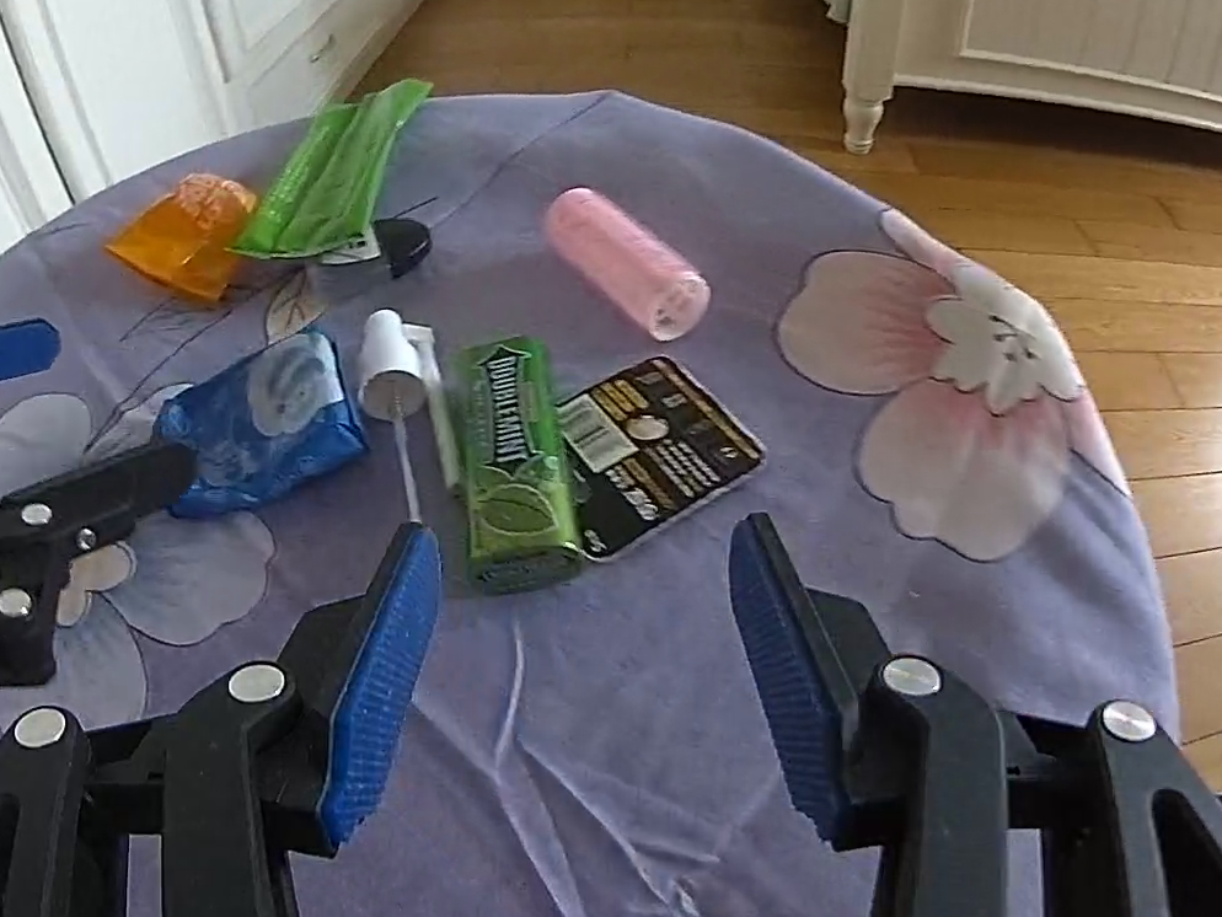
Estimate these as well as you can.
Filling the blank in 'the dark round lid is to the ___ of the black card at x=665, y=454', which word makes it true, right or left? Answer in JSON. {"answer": "left"}
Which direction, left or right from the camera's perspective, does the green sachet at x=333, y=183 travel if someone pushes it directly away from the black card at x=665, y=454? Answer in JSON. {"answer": "left"}
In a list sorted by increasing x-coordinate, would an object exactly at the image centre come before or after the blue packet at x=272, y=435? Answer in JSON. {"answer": "after"}
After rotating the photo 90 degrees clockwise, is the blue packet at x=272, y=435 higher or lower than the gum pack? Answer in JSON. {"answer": "higher"}
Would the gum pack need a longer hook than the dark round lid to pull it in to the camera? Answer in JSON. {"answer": "no"}
